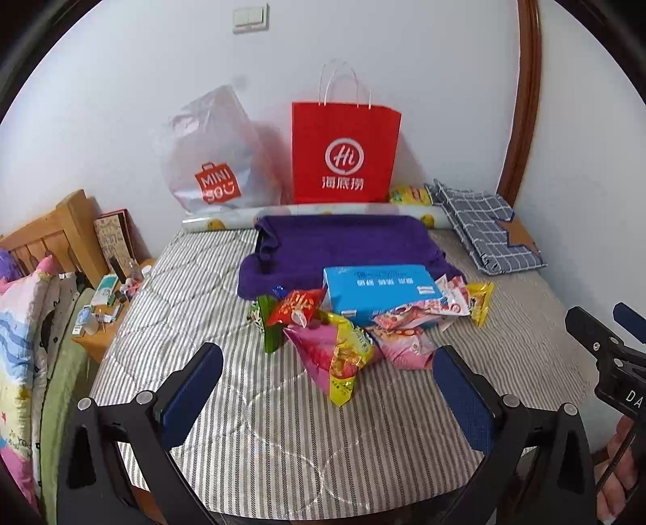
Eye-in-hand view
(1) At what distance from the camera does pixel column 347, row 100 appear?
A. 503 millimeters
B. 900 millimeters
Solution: A
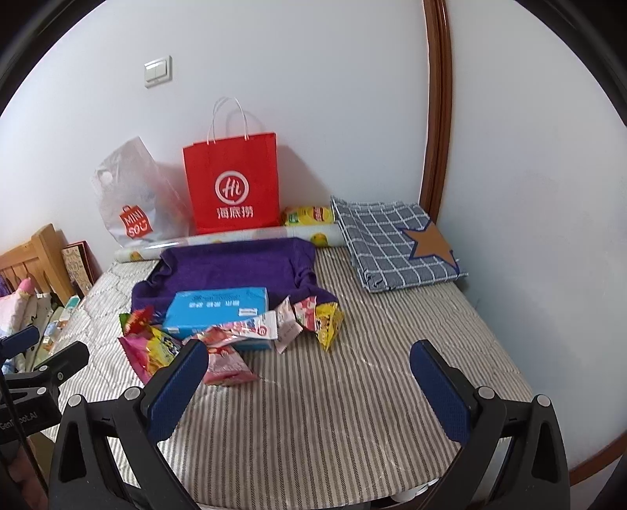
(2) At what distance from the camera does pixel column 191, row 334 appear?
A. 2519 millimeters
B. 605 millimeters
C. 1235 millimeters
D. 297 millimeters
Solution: D
